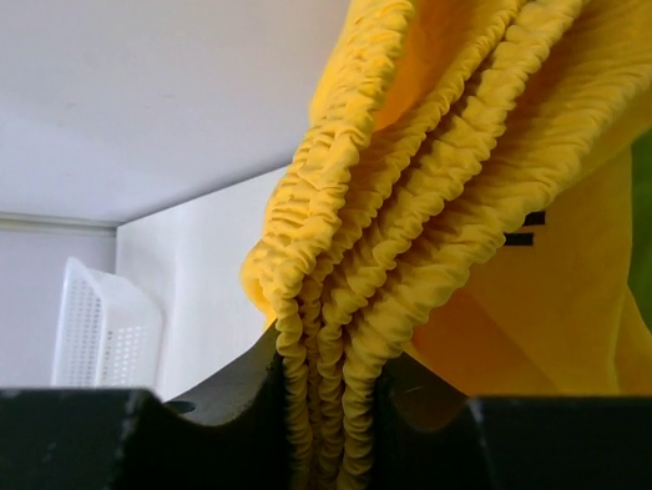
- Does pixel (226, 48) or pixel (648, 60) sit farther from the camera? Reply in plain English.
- pixel (226, 48)
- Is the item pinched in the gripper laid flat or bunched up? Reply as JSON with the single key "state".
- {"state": "bunched up"}
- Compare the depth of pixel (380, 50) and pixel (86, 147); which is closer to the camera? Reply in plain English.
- The closer one is pixel (380, 50).
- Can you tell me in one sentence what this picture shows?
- A dark gripper is holding a bunched-up piece of yellow fabric with gathered, elastic-looking edges, with a white perforated basket off to the left.
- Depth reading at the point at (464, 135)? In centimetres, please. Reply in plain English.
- About 9.7 centimeters from the camera.
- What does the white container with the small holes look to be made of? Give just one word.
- Plastic
